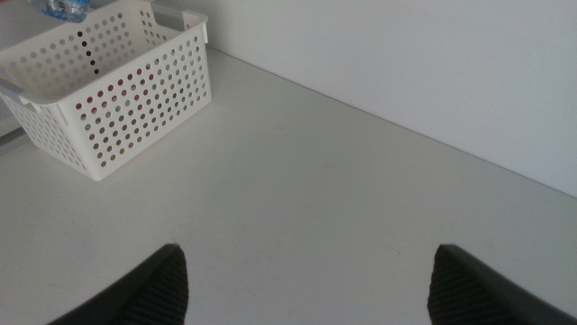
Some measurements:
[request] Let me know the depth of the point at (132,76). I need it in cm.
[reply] 53.3
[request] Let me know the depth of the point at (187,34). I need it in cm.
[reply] 58.8
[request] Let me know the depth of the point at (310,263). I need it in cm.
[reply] 45.8
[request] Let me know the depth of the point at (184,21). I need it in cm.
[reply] 63.5
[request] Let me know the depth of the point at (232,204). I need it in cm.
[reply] 52.9
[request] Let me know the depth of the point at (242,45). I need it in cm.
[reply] 74.5
